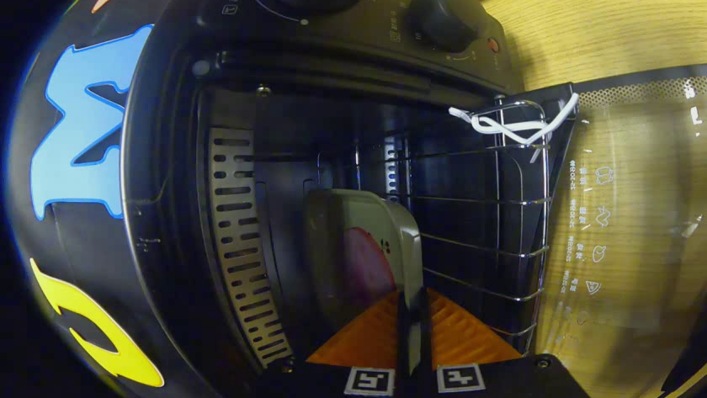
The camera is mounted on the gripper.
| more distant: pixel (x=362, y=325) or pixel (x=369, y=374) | Pixel (x=362, y=325) |
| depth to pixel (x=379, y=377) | 3 in |
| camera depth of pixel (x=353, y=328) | 4 in |
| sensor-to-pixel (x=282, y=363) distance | 3 in |
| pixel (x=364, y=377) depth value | 3 in |
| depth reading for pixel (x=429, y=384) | 2 in |
